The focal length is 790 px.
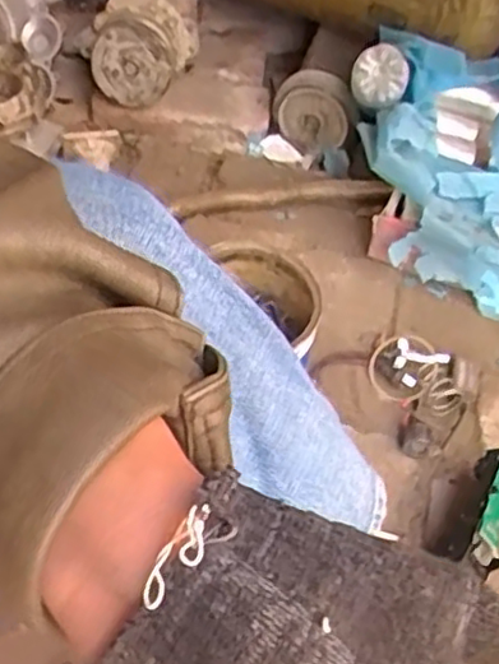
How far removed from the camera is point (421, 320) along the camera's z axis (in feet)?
3.018

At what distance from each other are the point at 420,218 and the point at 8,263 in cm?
73.3

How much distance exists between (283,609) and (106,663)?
0.153 feet

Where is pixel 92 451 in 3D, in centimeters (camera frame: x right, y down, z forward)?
(-3.6, 2.8, 17.7)

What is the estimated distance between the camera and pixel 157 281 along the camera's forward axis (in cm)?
24.2

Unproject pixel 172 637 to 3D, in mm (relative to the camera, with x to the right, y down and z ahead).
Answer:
(-16, 63, 155)

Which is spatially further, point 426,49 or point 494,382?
point 426,49

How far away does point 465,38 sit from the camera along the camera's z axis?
0.964m

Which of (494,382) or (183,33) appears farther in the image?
(183,33)

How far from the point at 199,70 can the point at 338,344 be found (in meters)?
0.448

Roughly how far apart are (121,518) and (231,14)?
1143mm

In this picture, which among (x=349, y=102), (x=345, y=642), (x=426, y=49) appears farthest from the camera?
(x=349, y=102)

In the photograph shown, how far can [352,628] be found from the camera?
0.479 feet

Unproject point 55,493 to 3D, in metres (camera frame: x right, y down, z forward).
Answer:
(-0.044, 0.037, 0.174)

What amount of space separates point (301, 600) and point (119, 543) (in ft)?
0.142

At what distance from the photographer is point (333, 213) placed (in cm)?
100.6

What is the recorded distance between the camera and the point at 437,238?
2.973 ft

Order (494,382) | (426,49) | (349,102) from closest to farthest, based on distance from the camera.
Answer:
(494,382), (426,49), (349,102)

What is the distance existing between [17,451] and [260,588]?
0.067 meters

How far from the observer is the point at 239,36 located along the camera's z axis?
1.222 metres

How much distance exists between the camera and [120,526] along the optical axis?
16.9 centimetres

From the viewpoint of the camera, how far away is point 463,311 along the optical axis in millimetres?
933

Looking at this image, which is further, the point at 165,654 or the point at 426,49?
the point at 426,49
